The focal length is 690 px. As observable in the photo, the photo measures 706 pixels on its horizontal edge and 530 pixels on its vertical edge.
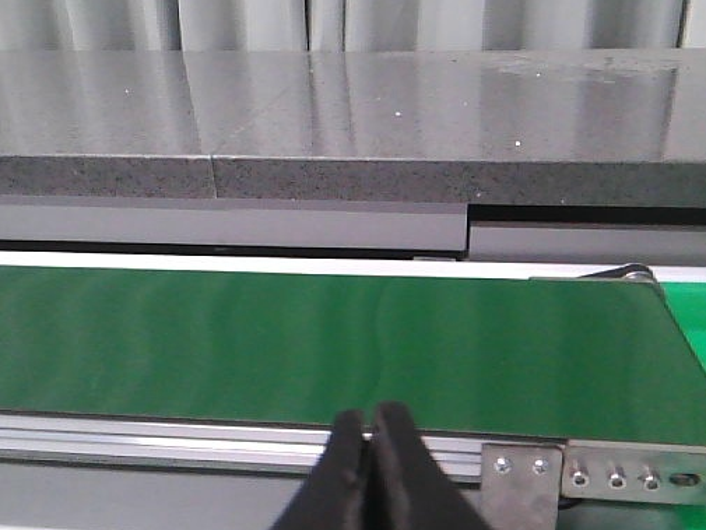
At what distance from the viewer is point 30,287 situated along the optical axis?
1.412 feet

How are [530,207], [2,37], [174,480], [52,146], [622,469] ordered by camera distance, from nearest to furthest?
1. [622,469]
2. [174,480]
3. [530,207]
4. [52,146]
5. [2,37]

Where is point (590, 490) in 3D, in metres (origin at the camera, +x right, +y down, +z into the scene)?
(0.098, 0.093, 0.285)

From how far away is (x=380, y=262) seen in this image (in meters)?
0.616

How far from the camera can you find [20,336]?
377 mm

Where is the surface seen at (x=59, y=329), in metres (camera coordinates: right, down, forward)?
(-0.161, 0.035, 0.383)

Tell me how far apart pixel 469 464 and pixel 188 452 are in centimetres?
12.5

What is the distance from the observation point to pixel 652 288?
1.326 ft

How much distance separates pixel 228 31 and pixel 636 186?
0.871 metres

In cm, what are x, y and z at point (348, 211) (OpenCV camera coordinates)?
(-0.4, -4.7, 60.8)

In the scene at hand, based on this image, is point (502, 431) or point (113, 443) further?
point (113, 443)

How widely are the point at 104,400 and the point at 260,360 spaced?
7.5 cm

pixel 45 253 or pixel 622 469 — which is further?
pixel 45 253

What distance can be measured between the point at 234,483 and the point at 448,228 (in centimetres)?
31.5

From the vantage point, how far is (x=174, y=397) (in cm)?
32.2

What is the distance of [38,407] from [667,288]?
405 millimetres

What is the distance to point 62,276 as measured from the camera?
444mm

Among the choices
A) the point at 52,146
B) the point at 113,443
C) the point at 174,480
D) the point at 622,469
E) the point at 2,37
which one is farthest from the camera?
the point at 2,37

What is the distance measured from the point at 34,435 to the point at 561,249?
1.456 ft

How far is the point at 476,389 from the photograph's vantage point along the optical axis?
0.320 metres

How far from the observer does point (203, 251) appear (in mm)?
645

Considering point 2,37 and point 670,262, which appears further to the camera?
point 2,37

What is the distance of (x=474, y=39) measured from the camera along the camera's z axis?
112.7 centimetres
